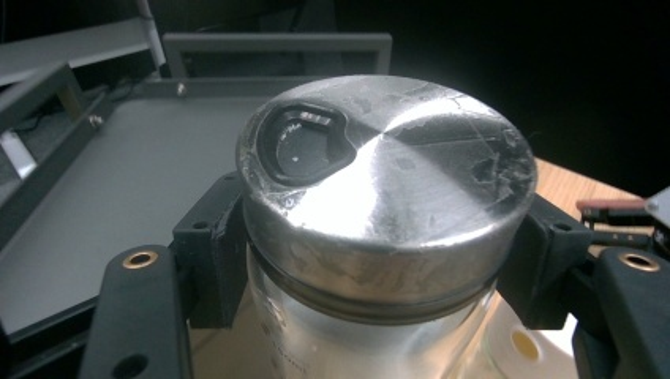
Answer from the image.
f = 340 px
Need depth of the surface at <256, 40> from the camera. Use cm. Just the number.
34.5

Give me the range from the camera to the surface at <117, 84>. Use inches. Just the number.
76.5

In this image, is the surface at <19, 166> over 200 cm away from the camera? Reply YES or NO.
NO

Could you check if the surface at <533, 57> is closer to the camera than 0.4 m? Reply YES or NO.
NO

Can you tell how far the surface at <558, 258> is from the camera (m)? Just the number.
0.075

